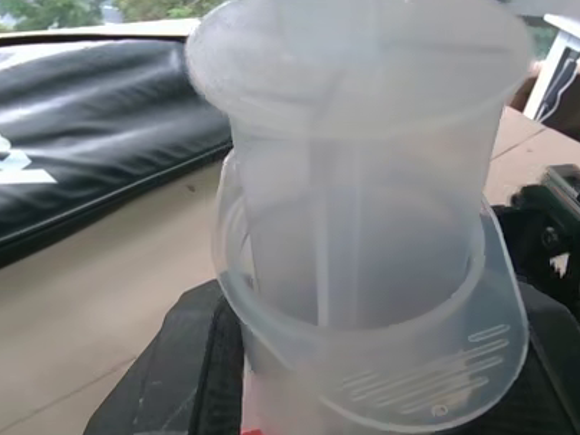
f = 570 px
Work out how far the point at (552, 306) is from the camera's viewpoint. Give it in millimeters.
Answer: 86 mm
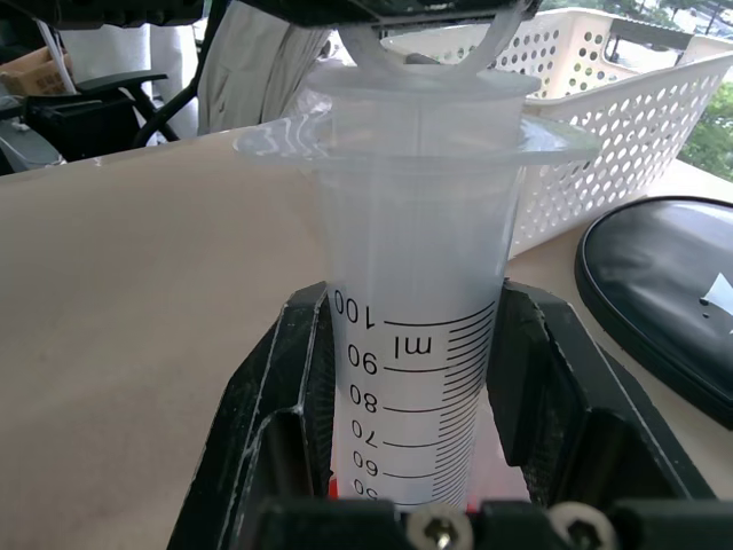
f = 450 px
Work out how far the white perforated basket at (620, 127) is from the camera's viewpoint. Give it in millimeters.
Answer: 315 mm
